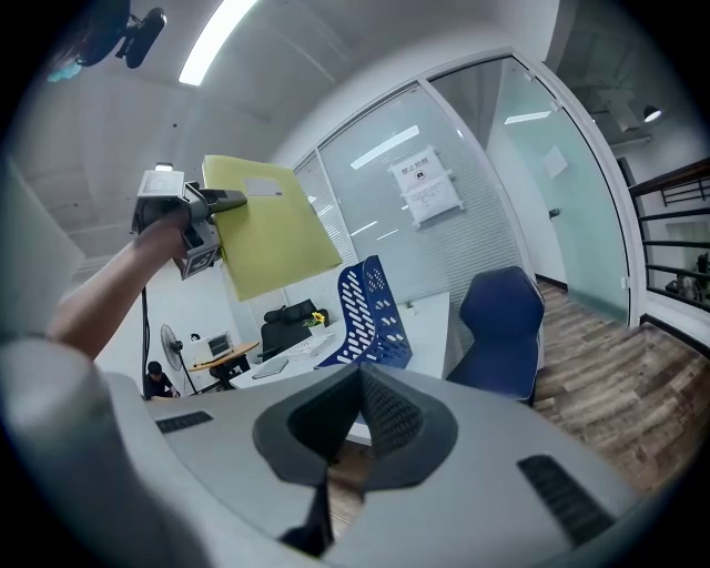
i need the depth for the folder located at x=272, y=226
A rough figure will do.
roughly 31 centimetres

For this image, determine the depth of the file holder located at x=366, y=316. A rough figure will do.
roughly 47 centimetres

Say whether the spot at pixel x=277, y=188 is located less than 20 centimetres from the camera that shot this. True or false?
false

The spot at pixel x=202, y=285 — depth? A rough figure will do.
roughly 268 centimetres

Distance of the spot at pixel x=321, y=196 from the lens? A rough figure will do.
roughly 141 centimetres

Of the spot at pixel x=379, y=317 and the spot at pixel x=216, y=225, which is a longer way from the camera?
the spot at pixel x=379, y=317

Which one is more distant from the lens: the spot at pixel x=306, y=221 or the spot at pixel x=214, y=357?
the spot at pixel x=214, y=357

distance the file holder located at x=366, y=316 and the folder located at x=272, y=226
A rough figure will do.
roughly 33 centimetres

